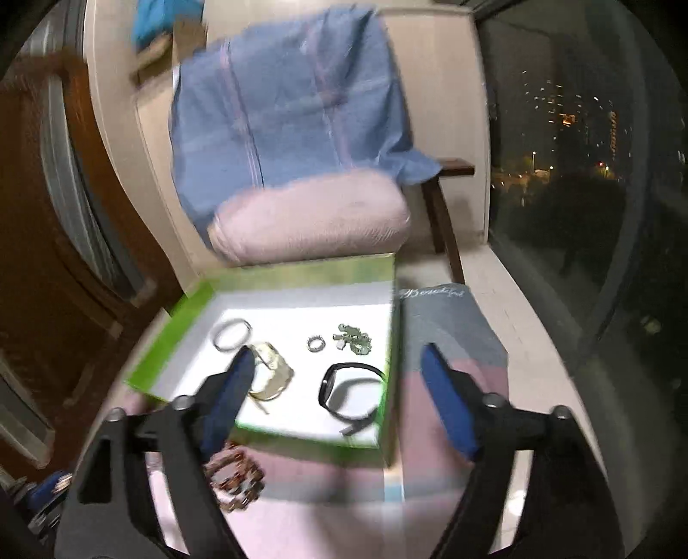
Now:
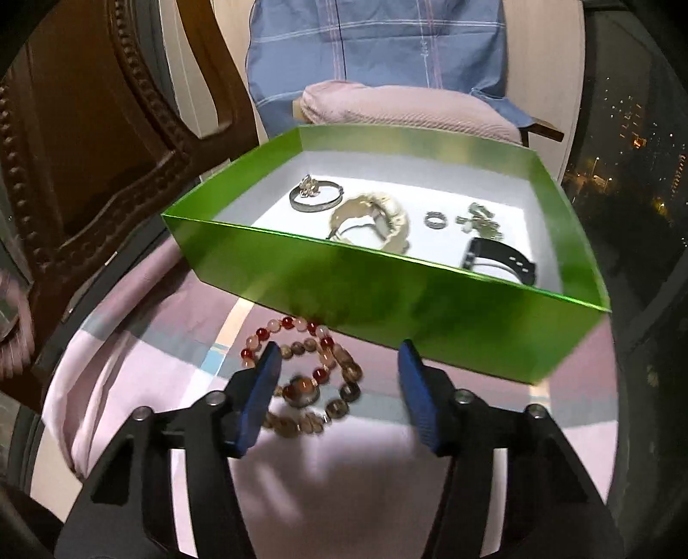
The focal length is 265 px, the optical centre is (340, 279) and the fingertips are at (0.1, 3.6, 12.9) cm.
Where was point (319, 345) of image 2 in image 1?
[235, 458]
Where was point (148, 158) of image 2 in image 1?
[100, 330]
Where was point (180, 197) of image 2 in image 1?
[132, 357]
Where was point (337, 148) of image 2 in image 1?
[241, 288]
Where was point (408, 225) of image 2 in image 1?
[283, 365]
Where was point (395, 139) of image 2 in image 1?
[278, 277]
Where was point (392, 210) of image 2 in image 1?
[267, 358]
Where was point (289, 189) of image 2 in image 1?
[213, 329]
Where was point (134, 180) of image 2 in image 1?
[97, 350]
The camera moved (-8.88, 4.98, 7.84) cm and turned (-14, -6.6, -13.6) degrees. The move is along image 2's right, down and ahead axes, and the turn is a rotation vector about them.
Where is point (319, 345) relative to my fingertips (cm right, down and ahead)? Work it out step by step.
Match in image 1: (235, 458)
Lens distortion: too large to triangulate
Depth by eye ≈ 15.6 cm
Right of the camera = (x − centre x) × depth ÷ focal length = (319 − 340) × 15.6 ÷ 265 = -1.2 cm
Down from the camera = (y − centre y) × depth ÷ focal length = (345 − 279) × 15.6 ÷ 265 = 3.9 cm
Offset = (right, down, depth) − fingertips = (-1.2, 3.9, 15.6) − (0.1, 3.6, 12.9) = (-1.3, 0.3, 2.7) cm
If I closed now, would that point be between the fingertips? no
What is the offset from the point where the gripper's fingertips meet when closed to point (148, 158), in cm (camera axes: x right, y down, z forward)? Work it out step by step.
Match in image 1: (100, 330)
Lens distortion: too large to triangulate
Depth by eye ≈ 17.9 cm
Right of the camera ≈ -17.9 cm
Down from the camera ≈ -11.2 cm
Offset = (right, down, depth) − fingertips = (-17.9, -11.2, 17.9) − (0.1, 3.6, 12.9) = (-18.0, -14.8, 5.0) cm
If I closed now, would that point be between the fingertips? no
